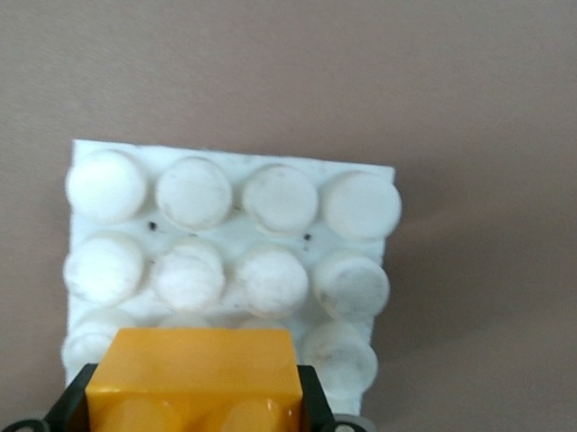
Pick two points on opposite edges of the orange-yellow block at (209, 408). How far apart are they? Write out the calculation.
Actual size ≈ 6.0 cm
Edges: (89, 408), (298, 408)
Size in pixels = 298 − 89 = 209 px
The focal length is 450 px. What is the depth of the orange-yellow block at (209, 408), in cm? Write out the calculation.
Distance = focal length × actual size / size in pixels = 450 × 6.0 / 209 = 12.9 cm
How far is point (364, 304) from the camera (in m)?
0.17
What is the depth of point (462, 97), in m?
0.18
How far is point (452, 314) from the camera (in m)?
0.20
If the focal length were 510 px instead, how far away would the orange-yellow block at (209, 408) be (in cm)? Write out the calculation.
Distance = focal length × actual size / size in pixels = 510 × 6.0 / 209 = 14.6 cm
